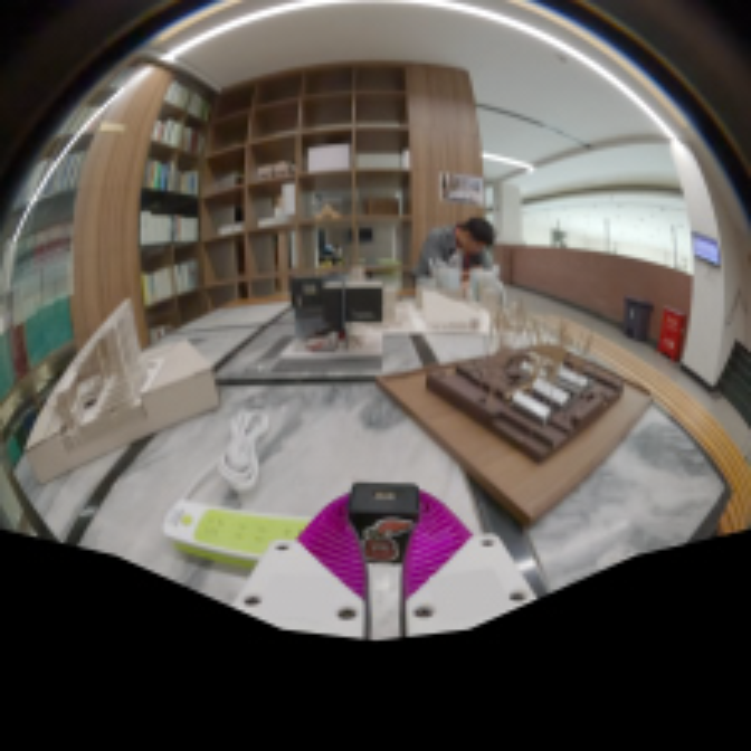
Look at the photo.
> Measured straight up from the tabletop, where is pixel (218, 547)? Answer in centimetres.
3.1 cm.
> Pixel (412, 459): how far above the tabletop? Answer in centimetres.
0.0 cm.
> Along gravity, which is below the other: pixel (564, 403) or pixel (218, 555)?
Pixel (218, 555).
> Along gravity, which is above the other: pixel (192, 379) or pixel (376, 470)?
Pixel (192, 379).
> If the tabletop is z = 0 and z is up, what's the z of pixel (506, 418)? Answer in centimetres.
2.9 cm.
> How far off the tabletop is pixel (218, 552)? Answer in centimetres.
2.3 cm.
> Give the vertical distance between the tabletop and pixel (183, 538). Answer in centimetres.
3.0 cm.
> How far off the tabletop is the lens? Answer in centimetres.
28.1 cm.
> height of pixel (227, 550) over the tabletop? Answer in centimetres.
3.1 cm.
